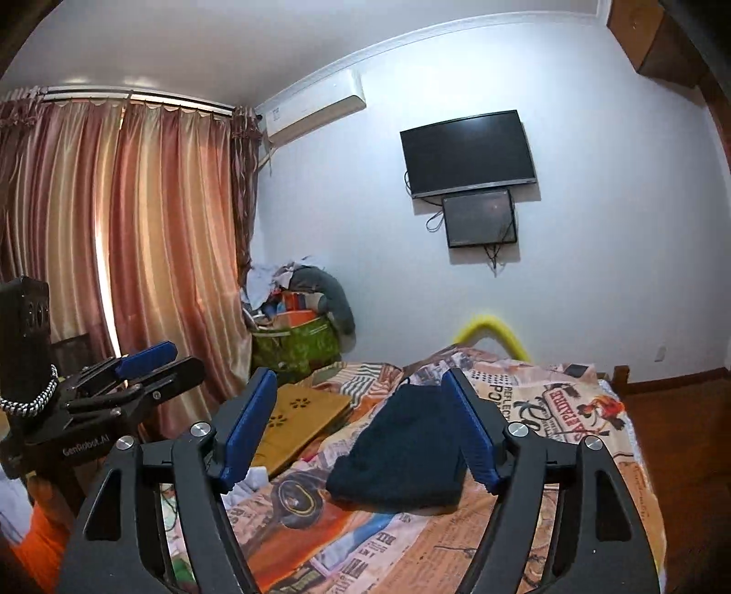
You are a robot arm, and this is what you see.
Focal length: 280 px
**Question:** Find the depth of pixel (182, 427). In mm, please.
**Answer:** 1320 millimetres

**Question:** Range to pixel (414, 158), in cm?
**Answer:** 147.0 centimetres

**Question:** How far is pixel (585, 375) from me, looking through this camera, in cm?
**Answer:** 70.8 centimetres

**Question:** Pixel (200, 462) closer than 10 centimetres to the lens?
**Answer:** yes

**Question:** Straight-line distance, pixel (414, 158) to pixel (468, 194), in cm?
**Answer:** 38.5 centimetres

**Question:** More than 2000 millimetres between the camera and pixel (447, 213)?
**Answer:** no

